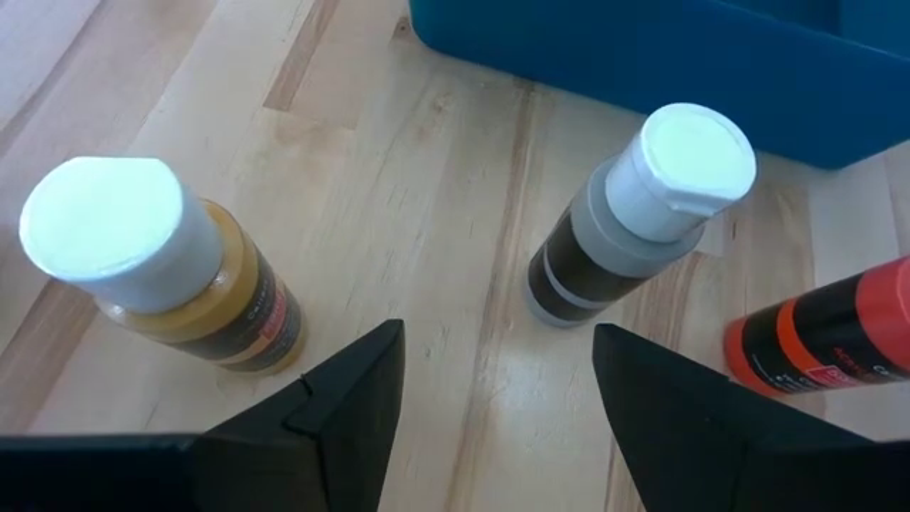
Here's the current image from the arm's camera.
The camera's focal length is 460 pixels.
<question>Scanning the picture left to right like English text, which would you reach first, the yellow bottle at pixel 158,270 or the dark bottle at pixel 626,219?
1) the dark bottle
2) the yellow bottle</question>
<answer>2</answer>
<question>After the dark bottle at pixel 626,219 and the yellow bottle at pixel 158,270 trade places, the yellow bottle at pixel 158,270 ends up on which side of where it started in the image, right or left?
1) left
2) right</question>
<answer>2</answer>
